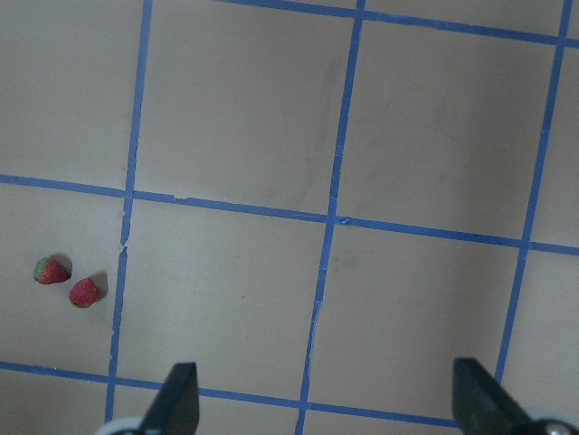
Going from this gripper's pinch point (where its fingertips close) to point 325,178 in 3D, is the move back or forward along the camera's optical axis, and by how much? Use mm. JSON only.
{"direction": "forward", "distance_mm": 340}

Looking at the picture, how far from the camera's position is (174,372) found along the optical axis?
0.138 m

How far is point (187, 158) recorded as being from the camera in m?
0.499

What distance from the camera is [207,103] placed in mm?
492

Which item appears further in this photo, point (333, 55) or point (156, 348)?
point (156, 348)

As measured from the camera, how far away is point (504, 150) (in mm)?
495

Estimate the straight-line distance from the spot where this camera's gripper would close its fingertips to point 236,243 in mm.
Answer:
359

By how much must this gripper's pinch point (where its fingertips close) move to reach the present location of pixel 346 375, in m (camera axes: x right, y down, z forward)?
(0.058, 0.138, 0.367)

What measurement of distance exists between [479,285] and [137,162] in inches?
17.31

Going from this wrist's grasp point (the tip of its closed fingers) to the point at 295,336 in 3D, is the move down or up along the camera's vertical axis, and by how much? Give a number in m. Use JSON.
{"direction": "down", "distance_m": 0.088}

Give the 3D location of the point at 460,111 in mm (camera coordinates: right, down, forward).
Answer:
(199, -126, 491)

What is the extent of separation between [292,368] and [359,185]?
24.2 centimetres

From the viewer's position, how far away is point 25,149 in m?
0.498

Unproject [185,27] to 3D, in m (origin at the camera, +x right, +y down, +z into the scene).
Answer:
(-0.120, -0.220, 0.483)

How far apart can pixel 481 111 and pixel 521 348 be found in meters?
0.296

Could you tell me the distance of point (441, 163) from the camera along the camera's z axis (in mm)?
498

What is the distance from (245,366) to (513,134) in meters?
0.428

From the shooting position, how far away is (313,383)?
0.528 meters

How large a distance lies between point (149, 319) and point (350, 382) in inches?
10.35

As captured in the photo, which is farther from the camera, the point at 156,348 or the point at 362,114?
the point at 156,348

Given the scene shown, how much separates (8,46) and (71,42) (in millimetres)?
74

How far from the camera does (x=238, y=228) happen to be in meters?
0.508

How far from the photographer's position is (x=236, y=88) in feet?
1.607

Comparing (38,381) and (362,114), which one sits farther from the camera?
(38,381)

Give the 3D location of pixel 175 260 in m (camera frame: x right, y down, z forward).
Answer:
(-0.140, 0.050, 0.512)
